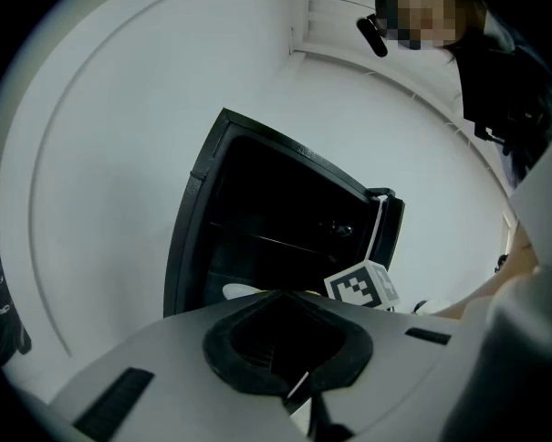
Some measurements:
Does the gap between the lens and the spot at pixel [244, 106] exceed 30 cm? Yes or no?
Yes

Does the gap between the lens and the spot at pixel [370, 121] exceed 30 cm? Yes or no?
Yes

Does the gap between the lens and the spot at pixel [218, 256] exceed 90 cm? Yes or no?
No

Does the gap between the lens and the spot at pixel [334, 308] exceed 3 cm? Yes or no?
Yes

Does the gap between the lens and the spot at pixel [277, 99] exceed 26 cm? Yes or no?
Yes

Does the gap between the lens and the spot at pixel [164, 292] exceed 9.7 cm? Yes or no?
Yes

